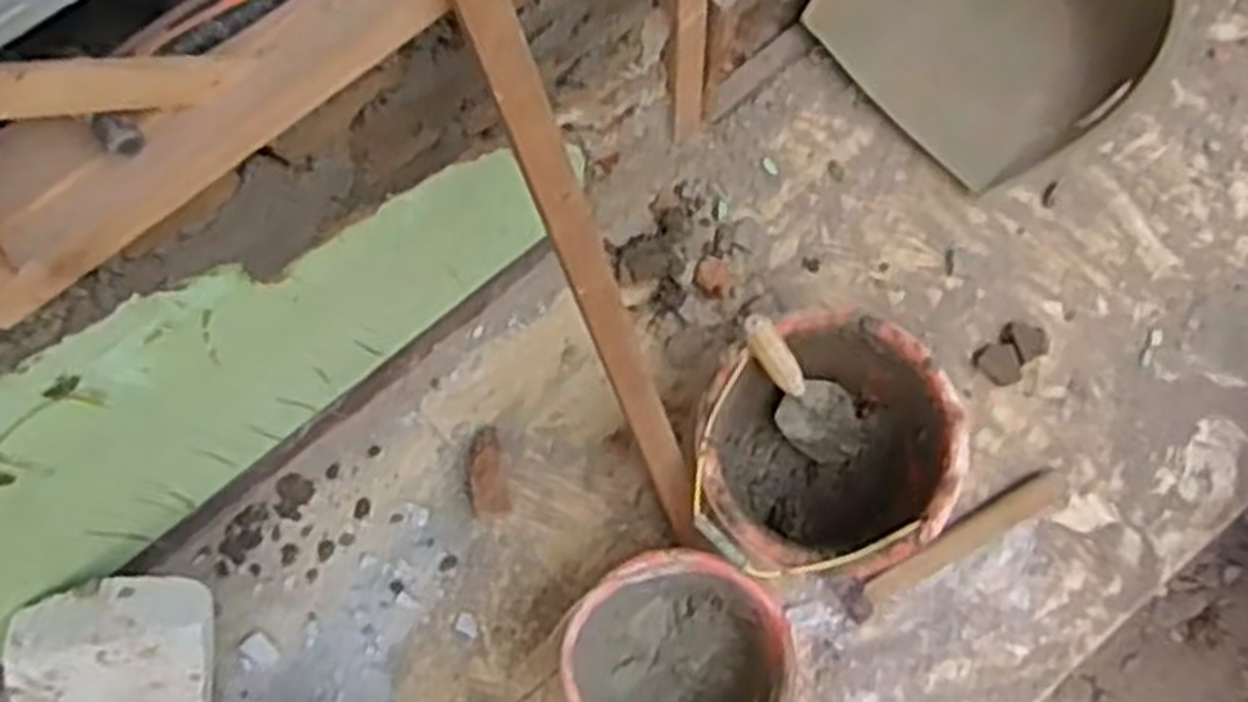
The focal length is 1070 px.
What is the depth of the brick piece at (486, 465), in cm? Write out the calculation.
Edges: (480, 428), (495, 515)
True size ≈ 11.1 cm
Size in pixels = √((495 - 480)² + (515 - 428)²) = 88 px
Depth = focal length × true size / size in pixels = 1070 × 11.1 / 88 = 135.0 cm
